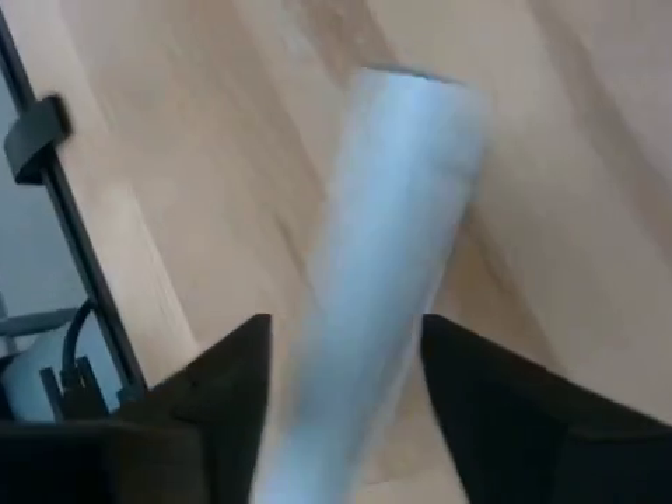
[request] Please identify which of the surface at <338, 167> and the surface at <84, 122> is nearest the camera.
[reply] surface at <338, 167>
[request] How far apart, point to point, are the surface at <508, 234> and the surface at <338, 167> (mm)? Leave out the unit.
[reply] 66
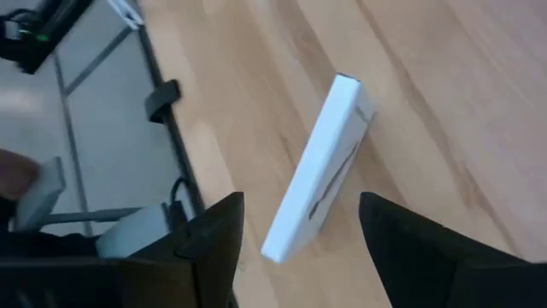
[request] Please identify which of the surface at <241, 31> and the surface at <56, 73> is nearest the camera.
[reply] surface at <241, 31>
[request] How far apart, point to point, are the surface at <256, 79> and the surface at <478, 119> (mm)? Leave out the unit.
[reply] 189
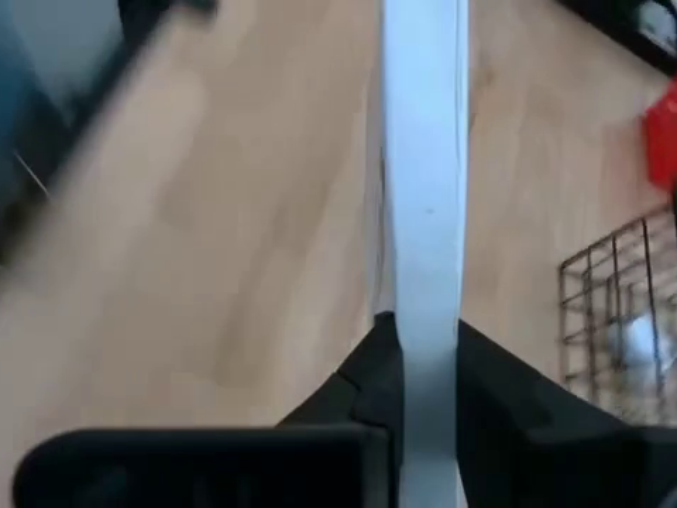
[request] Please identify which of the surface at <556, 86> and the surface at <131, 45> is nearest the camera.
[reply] surface at <131, 45>
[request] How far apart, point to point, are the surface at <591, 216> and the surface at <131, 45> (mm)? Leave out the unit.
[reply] 372
